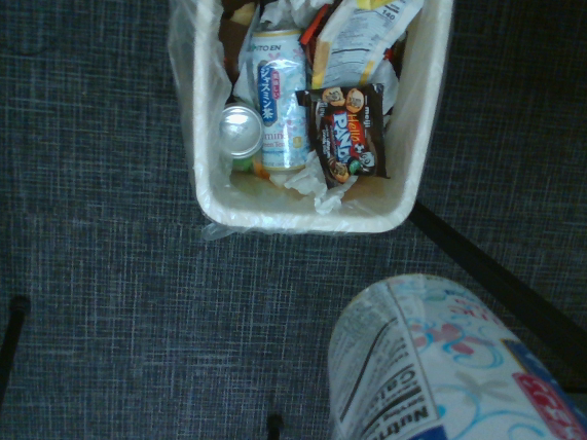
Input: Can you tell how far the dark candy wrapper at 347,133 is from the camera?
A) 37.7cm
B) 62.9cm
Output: B
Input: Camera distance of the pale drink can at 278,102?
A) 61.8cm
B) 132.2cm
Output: A
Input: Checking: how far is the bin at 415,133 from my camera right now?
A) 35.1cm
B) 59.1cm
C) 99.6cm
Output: B
